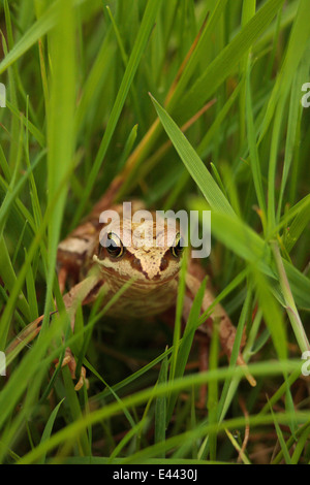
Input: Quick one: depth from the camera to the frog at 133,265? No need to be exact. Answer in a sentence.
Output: In this image, the depth of the frog at 133,265 is roughly 16 cm.
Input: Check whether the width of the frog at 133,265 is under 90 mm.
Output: Yes
